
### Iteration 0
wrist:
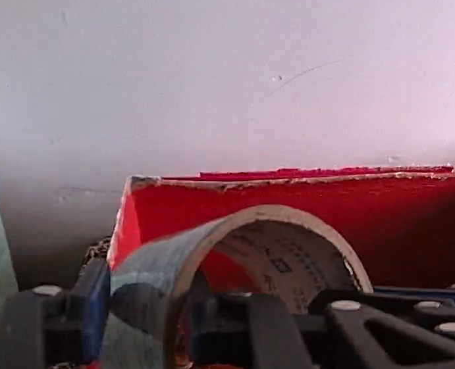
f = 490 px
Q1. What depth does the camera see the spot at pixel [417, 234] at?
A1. 36.9 centimetres


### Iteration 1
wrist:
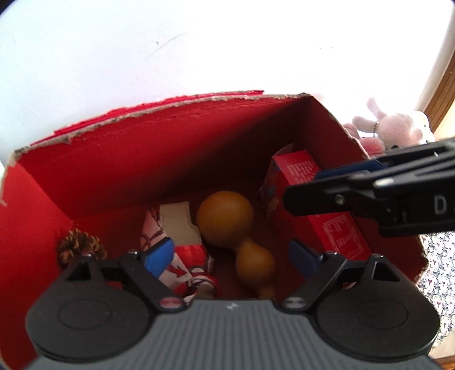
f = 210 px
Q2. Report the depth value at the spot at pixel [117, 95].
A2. 22.3 centimetres

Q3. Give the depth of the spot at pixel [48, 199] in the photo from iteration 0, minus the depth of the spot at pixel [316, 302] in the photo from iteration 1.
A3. 39.9 centimetres

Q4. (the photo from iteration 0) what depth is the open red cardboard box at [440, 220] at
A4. 36.3 centimetres

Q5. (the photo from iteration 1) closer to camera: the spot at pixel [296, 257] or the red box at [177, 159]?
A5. the spot at pixel [296, 257]

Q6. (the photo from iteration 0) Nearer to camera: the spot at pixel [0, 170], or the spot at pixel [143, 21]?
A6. the spot at pixel [143, 21]

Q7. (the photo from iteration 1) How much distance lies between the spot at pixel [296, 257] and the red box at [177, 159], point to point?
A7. 14.4 centimetres

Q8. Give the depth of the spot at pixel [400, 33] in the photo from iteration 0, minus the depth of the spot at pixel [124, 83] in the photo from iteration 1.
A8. 18.0 centimetres

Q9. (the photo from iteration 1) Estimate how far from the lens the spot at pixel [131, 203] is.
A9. 23.9 centimetres

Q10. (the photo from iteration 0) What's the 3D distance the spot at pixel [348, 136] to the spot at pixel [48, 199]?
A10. 29.2 centimetres

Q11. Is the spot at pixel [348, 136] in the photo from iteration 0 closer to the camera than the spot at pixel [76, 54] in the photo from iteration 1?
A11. no

